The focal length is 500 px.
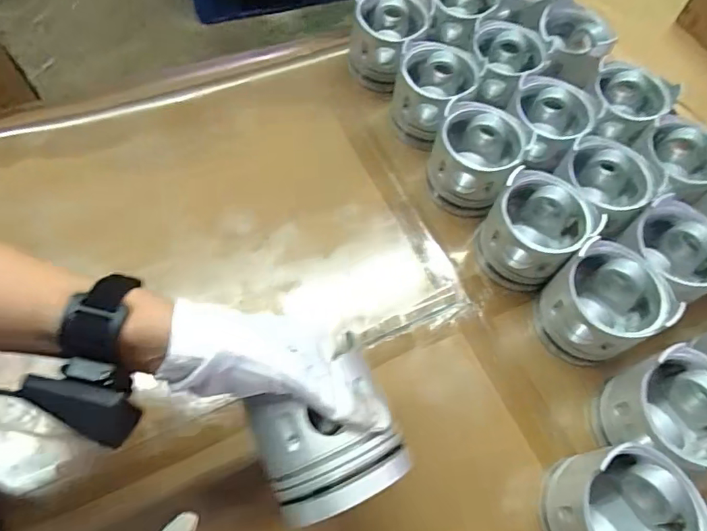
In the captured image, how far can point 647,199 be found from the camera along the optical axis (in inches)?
21.32

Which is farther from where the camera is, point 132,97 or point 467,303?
point 132,97

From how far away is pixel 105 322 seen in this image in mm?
306

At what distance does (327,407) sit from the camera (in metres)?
0.327

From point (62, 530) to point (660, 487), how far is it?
1.687ft

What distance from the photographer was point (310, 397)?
32.3cm

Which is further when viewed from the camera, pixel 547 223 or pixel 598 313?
pixel 547 223

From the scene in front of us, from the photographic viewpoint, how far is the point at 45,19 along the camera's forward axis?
84.10 inches

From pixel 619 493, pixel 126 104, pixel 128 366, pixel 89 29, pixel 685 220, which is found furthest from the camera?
pixel 89 29

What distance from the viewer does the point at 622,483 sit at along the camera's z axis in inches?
17.65

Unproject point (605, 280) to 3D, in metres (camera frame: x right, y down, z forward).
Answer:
(0.275, 0.016, 0.535)

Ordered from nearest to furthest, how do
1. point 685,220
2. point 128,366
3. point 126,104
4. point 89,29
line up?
point 128,366 → point 685,220 → point 126,104 → point 89,29

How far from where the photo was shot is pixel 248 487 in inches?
18.41

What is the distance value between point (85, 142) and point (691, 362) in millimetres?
722

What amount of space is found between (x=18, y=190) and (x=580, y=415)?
28.36 inches

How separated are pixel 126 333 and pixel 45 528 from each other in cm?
26.0

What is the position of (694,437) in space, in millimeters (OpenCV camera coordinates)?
(333, 168, 481)

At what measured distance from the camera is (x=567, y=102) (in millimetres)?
640

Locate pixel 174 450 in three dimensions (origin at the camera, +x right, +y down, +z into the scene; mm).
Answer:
(-172, 178, 482)

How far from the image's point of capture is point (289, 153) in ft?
2.125

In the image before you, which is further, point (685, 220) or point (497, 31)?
point (497, 31)

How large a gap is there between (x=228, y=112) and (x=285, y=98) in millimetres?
88

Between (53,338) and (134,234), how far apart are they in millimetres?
294
